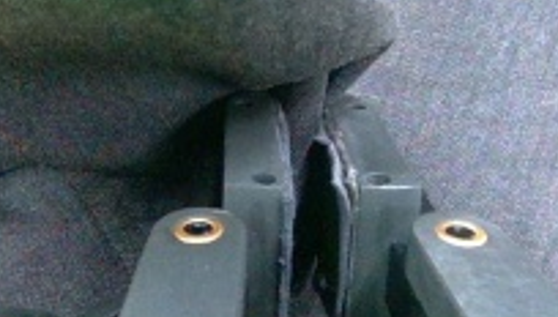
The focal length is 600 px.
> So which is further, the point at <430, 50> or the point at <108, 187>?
The point at <430, 50>
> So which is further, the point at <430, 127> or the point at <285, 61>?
The point at <430, 127>
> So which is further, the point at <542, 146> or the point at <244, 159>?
The point at <542, 146>
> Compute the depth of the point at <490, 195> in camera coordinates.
131 mm
